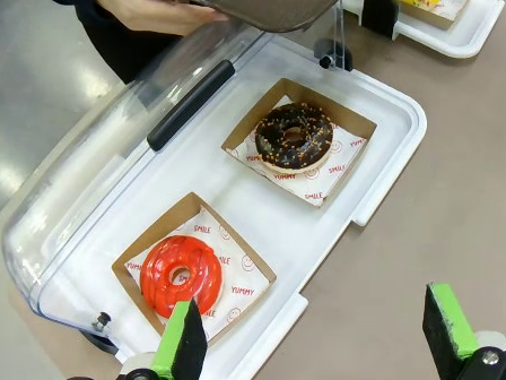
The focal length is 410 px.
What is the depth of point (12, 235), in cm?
28.9
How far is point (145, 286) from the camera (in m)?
0.405
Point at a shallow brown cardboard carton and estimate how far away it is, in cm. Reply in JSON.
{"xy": [189, 205], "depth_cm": 45.5}
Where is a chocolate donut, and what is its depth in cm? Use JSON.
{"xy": [295, 136], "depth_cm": 48.4}
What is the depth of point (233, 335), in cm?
40.2
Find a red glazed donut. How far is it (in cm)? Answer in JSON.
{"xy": [176, 252], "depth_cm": 42.2}
